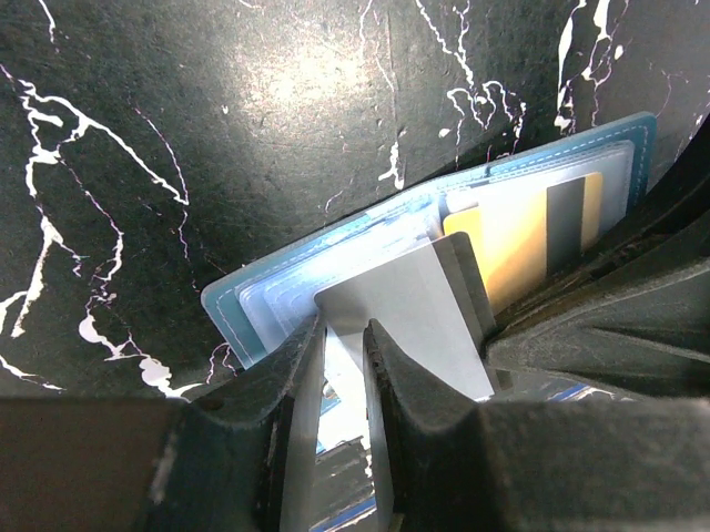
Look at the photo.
Determine how far the end effector tips are from the thin credit card at <526, 235>. Measure in cm. Digits only.
Answer: 7.2
